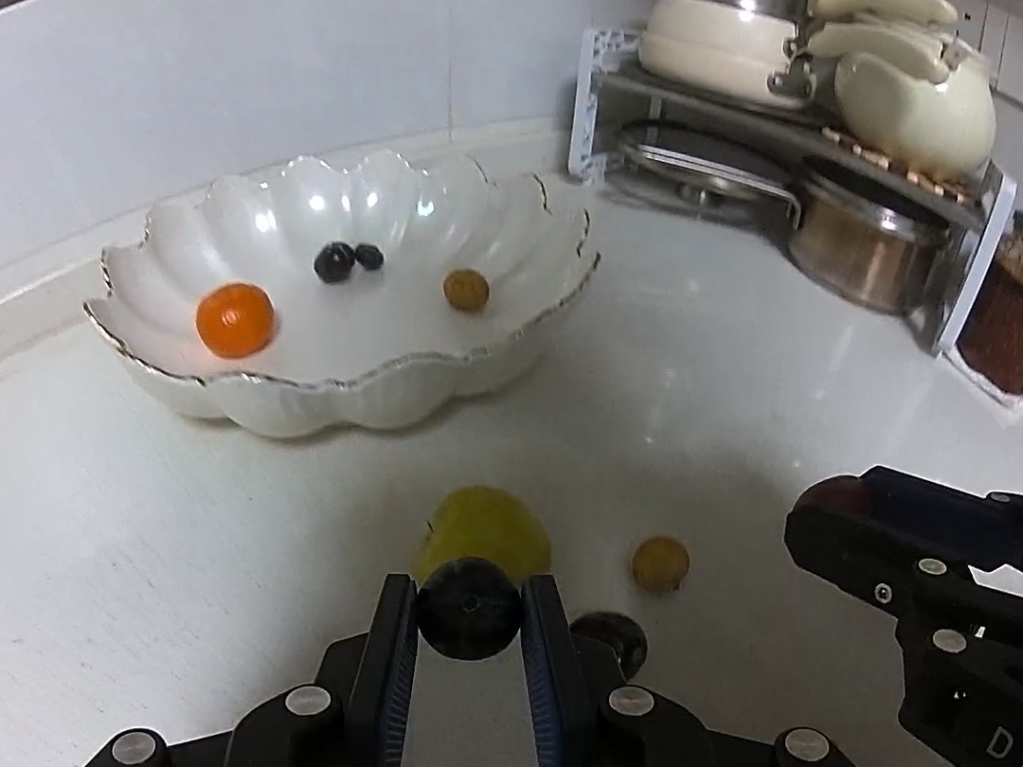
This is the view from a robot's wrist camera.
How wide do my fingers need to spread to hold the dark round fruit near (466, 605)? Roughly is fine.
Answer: approx. 21 mm
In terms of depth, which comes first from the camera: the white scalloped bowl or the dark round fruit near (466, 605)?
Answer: the dark round fruit
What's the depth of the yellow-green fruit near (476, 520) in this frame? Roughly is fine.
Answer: approx. 189 mm
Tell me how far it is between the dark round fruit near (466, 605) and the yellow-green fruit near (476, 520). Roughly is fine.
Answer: approx. 75 mm
